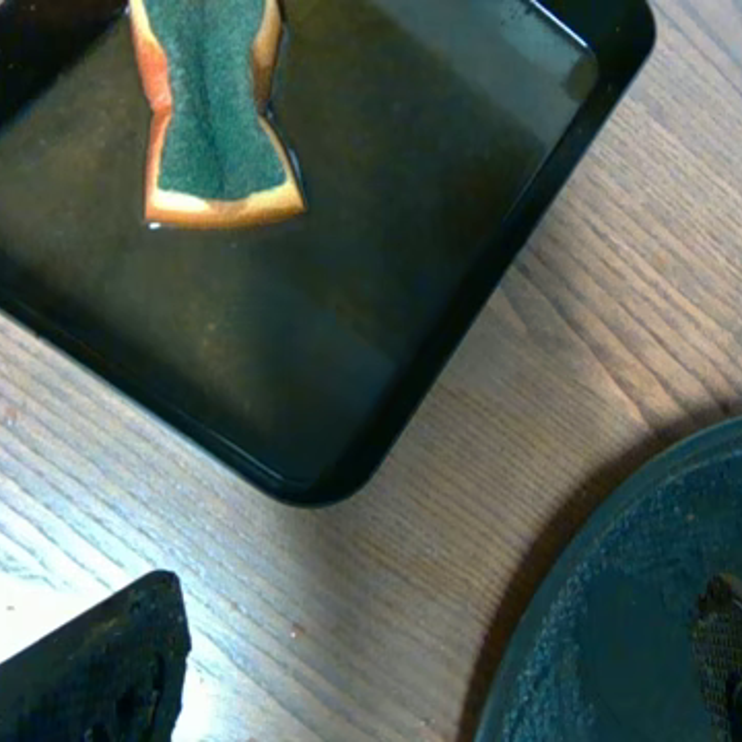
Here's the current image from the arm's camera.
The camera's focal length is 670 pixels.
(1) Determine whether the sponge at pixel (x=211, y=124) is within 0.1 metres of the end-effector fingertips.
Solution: no
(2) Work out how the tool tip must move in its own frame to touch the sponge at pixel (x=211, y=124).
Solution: left by 0.082 metres, up by 0.047 metres, forward by 0.183 metres
